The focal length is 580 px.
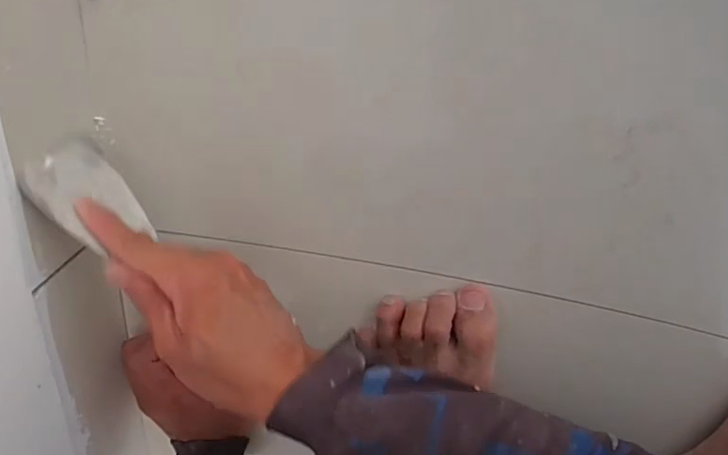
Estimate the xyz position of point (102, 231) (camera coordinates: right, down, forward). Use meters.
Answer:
(-0.151, 0.000, 0.312)

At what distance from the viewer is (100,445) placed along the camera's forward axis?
0.42 meters

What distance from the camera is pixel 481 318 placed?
1.212 feet

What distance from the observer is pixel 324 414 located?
293 mm

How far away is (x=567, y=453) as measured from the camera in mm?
285

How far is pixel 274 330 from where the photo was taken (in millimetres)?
318

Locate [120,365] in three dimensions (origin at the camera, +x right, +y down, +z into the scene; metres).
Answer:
(-0.197, 0.112, 0.434)

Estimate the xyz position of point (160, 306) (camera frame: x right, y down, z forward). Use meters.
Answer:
(-0.115, 0.044, 0.310)

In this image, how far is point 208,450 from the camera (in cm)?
44.1

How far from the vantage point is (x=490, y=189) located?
347 mm

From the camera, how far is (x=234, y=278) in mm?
321

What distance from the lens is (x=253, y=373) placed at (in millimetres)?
302

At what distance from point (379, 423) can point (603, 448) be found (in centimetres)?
13.2
